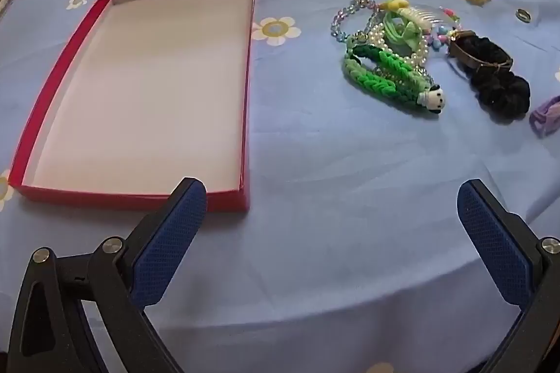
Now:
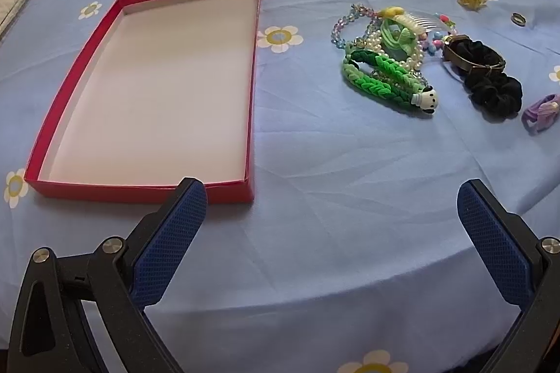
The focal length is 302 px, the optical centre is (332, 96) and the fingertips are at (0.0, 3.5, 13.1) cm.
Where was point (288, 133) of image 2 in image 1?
[285, 134]
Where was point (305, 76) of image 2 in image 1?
[303, 72]
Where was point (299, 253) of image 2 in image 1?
[298, 266]
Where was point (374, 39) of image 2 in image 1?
[376, 32]
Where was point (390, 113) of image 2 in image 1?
[394, 113]
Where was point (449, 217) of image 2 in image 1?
[455, 225]
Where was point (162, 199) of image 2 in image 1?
[150, 206]
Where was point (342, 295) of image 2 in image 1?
[344, 311]
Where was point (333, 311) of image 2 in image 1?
[335, 327]
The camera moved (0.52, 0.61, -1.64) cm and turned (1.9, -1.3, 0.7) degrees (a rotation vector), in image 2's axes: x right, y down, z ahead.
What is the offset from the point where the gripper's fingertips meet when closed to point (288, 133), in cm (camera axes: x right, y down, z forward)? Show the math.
Same point in image 1: (285, 134)
Lens distortion: small
Without the rotation = (285, 134) rotated by (-1.9, 1.3, -0.7) degrees = (292, 145)
Shift in y = 145 - 133 = 12 px
Pixels from centre = 145 - 96 = 49 px
Depth = (focal length × move down - pixels from centre × move ahead) / shift = (302 × 0.61 - 49 × (-1.64)) / 12 = (184.22 - (-80.36)) / 12 = 264.58 / 12 = 22.0 cm
Right of the camera = (x - centre x) × depth / focal length = (288 - 332) × 22.0 / 302 = -3.2 cm
Down from the camera = (y - centre y) × depth / focal length = (133 - 96) × 22.0 / 302 = 2.7 cm
Offset = (right, down, depth) - fingertips = (-3.2, 2.7, 22.0) - (0.0, 3.5, 13.1) = (-3.2, -0.8, 8.9) cm
Between the fingers? no
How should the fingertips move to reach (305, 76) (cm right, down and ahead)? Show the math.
Same point in image 1: (303, 72)
Lens distortion: small
Without the rotation = (303, 72) rotated by (-1.9, 1.3, -0.7) degrees = (310, 82)
Shift in y = 82 - 76 = 6 px, too small to triangulate
Depth ≈ 26.4 cm
Right of the camera = (x - centre x) × depth / focal length = (305 - 332) × 26.4 / 302 = -2.4 cm
Down from the camera = (y - centre y) × depth / focal length = (76 - 96) × 26.4 / 302 = -1.7 cm
Offset = (right, down, depth) - fingertips = (-2.4, -1.7, 26.4) - (0.0, 3.5, 13.1) = (-2.4, -5.2, 13.3) cm
Between the fingers? no
